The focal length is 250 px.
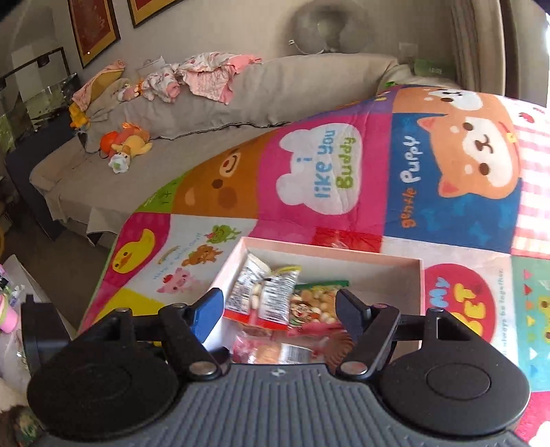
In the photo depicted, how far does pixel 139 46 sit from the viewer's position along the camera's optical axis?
46.55 inches

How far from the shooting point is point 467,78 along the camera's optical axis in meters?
0.47

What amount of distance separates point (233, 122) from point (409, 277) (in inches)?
41.31

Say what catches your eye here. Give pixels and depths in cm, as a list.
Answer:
- white snack pack (264,292): 25.9 cm

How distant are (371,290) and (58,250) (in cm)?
215.9

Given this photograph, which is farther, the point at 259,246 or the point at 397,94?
the point at 397,94

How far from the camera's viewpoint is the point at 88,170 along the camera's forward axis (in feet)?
4.08

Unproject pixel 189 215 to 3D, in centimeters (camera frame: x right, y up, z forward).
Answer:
(-16.8, 2.9, 46.5)

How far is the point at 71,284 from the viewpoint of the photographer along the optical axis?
1.15 meters

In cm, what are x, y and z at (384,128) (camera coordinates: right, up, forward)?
(14.8, 14.4, 31.8)

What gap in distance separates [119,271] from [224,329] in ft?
1.14

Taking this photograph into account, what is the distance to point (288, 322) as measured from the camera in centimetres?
24.8

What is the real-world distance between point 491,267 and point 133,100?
5.784ft

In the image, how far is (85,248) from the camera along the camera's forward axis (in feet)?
4.46

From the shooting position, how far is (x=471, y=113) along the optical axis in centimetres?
26.5

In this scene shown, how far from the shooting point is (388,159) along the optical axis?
0.31m

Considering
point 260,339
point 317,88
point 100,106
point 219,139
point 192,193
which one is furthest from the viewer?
point 100,106

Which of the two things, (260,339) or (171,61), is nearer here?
(260,339)
